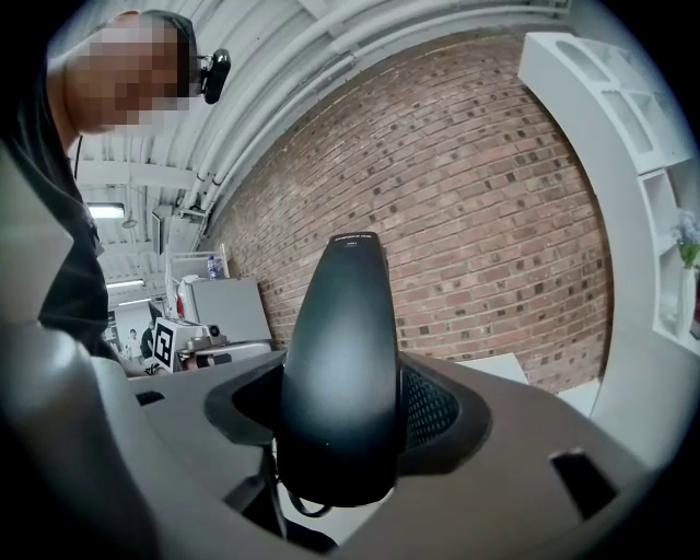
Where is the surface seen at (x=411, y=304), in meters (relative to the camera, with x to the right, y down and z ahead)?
(0.302, 0.144, 0.738)

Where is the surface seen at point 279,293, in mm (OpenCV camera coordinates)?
(-530, 153, 1226)

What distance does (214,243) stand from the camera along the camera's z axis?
6.345ft

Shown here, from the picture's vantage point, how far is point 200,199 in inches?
59.04

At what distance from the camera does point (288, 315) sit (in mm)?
1199

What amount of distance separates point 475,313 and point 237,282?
4.857 feet

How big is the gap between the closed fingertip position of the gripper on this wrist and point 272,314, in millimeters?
1382

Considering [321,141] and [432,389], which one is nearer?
[432,389]

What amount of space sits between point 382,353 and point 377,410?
3.1 cm

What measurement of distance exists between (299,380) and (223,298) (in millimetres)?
1245

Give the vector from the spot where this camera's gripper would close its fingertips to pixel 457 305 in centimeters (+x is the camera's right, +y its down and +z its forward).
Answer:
(48.7, 8.5, 52.7)

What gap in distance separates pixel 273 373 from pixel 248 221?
5.459ft

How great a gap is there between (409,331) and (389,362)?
76.3 centimetres

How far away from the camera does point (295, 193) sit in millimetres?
1037

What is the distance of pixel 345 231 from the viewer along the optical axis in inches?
34.58

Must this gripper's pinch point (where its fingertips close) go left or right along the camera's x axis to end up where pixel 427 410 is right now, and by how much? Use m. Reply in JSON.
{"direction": "right", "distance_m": 0.047}

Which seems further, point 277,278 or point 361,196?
point 277,278

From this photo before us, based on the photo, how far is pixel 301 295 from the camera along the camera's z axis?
110.1cm

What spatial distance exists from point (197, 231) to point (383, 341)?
2905mm

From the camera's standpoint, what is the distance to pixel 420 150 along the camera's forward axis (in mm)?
630

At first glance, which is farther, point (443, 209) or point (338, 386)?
point (443, 209)

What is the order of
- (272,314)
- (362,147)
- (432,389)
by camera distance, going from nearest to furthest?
(432,389)
(362,147)
(272,314)

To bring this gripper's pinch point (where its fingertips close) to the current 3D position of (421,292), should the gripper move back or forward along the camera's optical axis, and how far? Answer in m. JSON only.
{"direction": "forward", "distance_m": 0.605}

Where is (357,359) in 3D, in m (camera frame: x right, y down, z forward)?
(0.005, 0.047, 0.085)

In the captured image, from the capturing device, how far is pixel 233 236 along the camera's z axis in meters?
1.575

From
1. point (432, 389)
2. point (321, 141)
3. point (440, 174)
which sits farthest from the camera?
point (321, 141)

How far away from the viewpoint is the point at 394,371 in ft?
0.267
